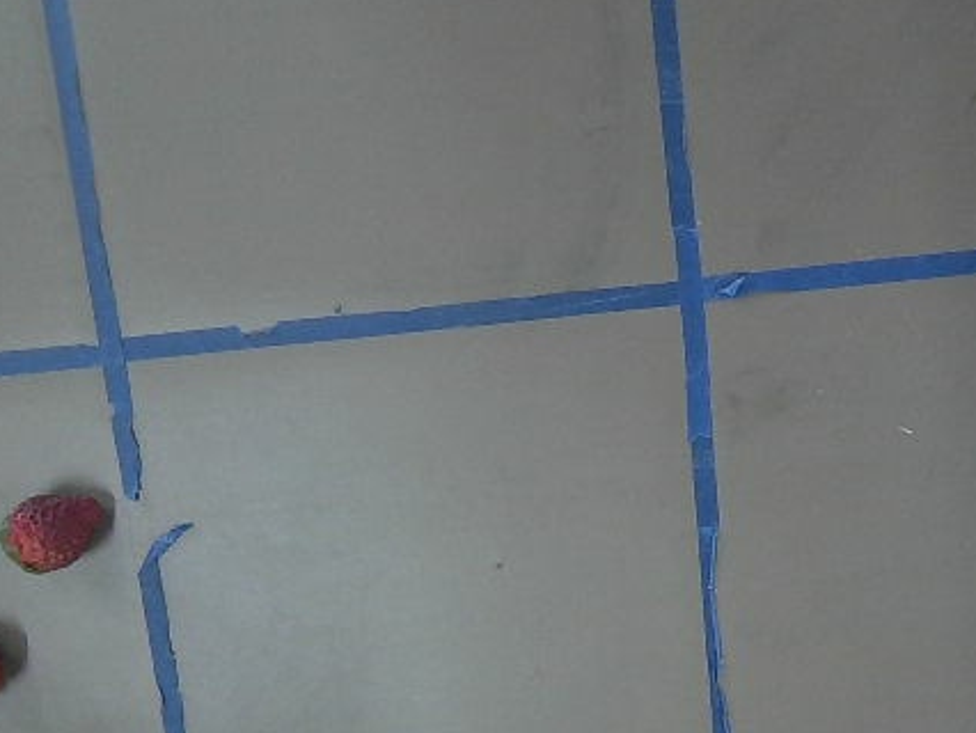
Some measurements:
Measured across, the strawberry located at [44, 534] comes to 37 millimetres.
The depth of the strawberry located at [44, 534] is 432 millimetres.
